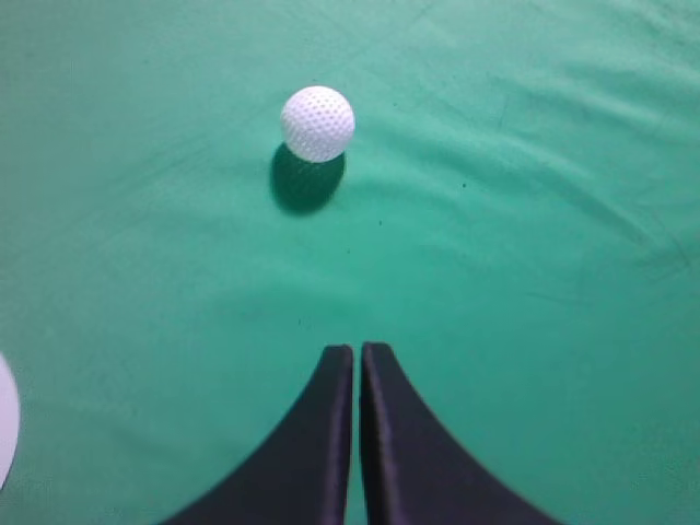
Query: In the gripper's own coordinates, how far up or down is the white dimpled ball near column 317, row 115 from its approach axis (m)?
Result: up by 0.036
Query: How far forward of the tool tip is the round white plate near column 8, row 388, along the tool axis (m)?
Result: 0.121
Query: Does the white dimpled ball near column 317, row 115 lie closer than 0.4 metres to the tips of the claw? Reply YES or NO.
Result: YES.
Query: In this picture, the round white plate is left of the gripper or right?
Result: left
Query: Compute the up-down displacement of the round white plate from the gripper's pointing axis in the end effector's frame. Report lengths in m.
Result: down by 0.089
